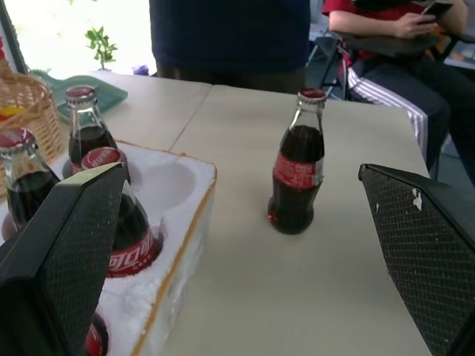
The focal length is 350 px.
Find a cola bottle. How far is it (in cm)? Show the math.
Location: (297, 173)
Endpoints: (277, 157), (322, 164)
Size in the image = sqrt((322 - 277)**2 + (164 - 157)**2) = 46 px
True size ~ 4.7 cm
Distance from the camera = focal length * true size / size in the image = 350 * 4.7 / 46 = 35.8 cm
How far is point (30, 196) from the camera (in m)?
0.266
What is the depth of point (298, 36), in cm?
79.9
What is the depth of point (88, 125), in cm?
32.8
